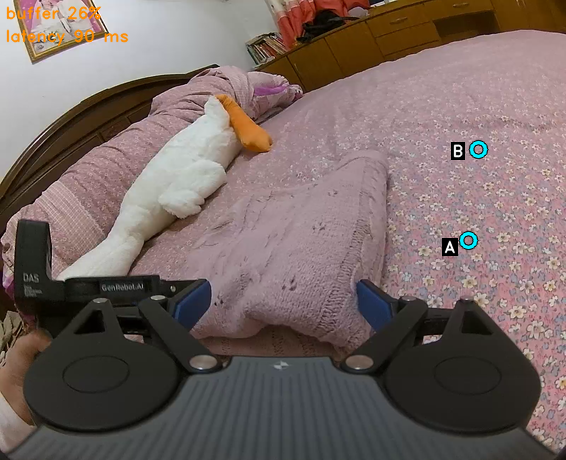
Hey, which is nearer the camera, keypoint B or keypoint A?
Keypoint A.
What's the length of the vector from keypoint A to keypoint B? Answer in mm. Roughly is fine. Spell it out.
One hundred fifty-eight millimetres.
